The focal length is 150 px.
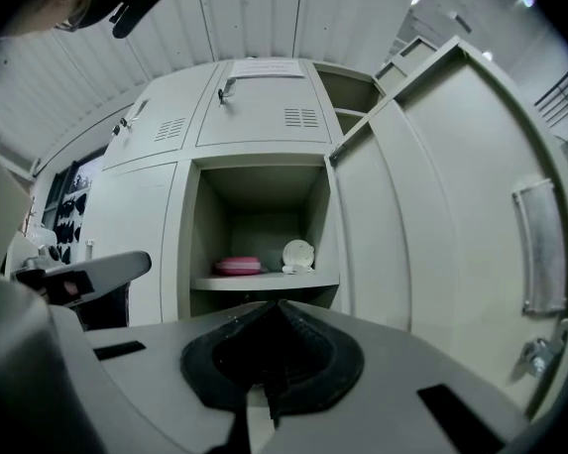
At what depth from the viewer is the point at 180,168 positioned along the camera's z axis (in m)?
0.23

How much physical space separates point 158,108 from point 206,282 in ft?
1.57

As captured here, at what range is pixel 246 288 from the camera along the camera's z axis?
238mm

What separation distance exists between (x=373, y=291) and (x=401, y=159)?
0.16 meters

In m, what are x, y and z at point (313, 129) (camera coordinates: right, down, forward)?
(0.061, -0.195, 0.267)

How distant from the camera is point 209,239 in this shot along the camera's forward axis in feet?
1.19

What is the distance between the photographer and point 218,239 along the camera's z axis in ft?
1.44

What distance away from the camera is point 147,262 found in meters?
0.12

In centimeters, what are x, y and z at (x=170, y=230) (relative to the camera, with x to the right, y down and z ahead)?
(-17.7, 0.5, 20.0)

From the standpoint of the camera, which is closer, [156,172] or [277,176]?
[156,172]

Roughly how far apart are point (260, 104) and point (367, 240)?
347 millimetres

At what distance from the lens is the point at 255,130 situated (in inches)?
10.09

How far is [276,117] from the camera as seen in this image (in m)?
0.27

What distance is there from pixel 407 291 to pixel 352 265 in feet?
0.29

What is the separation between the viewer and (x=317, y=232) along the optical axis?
389mm

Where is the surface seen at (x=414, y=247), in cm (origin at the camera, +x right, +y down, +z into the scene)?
(12.6, 1.9, 11.7)

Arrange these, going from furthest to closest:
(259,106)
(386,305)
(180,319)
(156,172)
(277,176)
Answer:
(277,176), (259,106), (156,172), (180,319), (386,305)

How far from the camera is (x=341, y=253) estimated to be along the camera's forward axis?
214mm

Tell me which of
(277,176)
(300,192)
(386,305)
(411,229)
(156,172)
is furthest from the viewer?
(300,192)

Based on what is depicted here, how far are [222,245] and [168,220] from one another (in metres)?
0.28

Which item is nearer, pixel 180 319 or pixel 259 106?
pixel 180 319

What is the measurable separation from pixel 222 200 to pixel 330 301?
44.1cm

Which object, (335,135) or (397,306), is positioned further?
(335,135)
